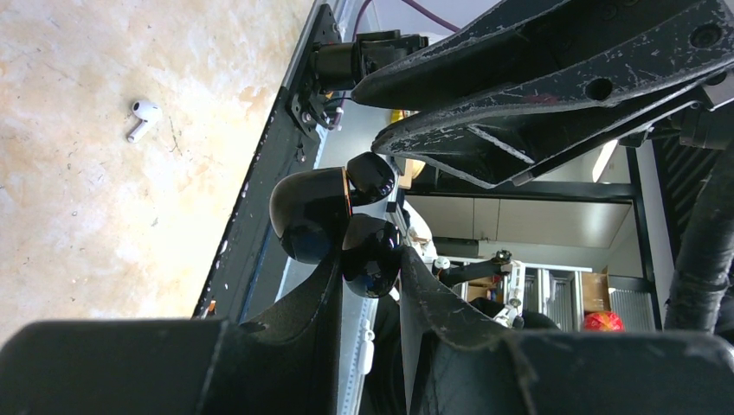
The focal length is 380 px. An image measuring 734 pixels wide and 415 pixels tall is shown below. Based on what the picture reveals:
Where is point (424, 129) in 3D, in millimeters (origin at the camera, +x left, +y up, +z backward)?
(-18, 27, -130)

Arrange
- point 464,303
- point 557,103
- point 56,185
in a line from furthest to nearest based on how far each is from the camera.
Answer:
point 56,185
point 557,103
point 464,303

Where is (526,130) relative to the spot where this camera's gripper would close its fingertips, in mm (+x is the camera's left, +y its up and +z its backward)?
(-68, 53, -16)

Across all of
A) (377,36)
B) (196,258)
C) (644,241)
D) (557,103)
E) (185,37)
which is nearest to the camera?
(557,103)

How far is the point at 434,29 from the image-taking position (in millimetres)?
756

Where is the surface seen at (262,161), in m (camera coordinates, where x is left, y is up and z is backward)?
(0.122, 0.051, -0.415)

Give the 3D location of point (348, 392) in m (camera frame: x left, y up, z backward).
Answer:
(0.047, -0.353, -0.709)

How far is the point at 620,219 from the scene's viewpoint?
13.330 feet

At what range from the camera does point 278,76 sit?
17.36 inches

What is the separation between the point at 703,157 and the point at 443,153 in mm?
4464

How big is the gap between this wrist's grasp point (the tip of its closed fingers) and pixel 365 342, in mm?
653

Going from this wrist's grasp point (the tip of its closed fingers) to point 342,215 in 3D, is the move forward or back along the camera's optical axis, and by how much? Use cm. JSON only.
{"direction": "back", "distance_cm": 1.9}

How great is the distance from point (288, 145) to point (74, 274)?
0.28 meters

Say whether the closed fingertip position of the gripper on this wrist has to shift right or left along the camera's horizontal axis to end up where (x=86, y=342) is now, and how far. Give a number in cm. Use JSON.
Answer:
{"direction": "left", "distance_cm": 2.5}

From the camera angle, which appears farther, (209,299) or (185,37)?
(209,299)

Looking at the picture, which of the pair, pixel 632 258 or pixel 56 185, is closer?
pixel 56 185

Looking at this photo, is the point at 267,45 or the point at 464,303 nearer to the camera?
the point at 464,303

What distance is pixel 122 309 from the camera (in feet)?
0.85

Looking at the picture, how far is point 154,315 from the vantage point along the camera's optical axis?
0.945ft

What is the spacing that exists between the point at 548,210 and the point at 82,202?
4514mm

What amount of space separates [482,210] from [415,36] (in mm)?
4107

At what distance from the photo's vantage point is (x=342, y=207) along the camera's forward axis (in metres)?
0.13

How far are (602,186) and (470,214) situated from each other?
1.47m

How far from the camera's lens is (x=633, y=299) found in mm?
3773

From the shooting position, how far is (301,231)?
0.433 ft

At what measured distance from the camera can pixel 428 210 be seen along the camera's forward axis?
450.5 centimetres

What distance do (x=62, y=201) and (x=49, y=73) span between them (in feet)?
0.24
